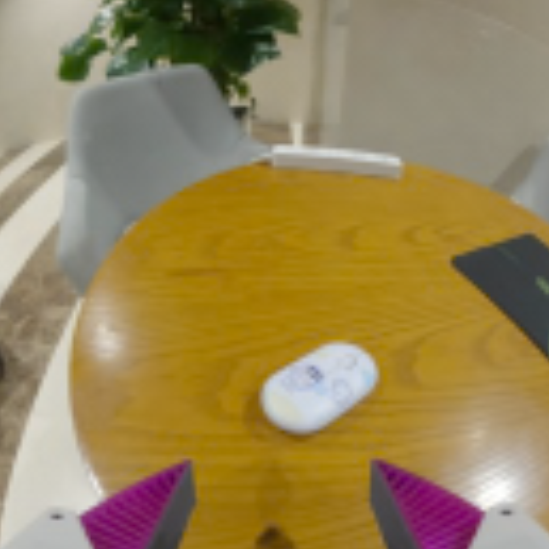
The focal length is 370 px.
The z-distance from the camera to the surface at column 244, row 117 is 180.1 cm.
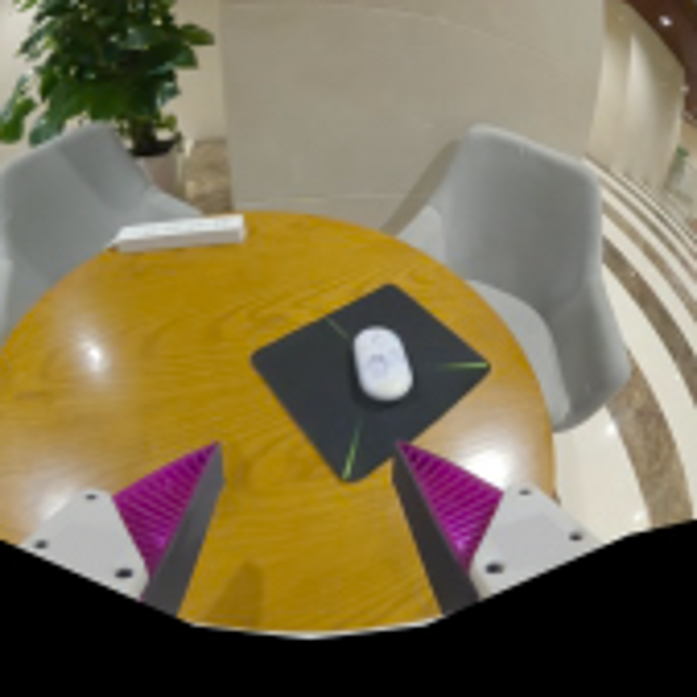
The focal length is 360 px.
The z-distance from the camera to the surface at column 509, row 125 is 99.2 cm.
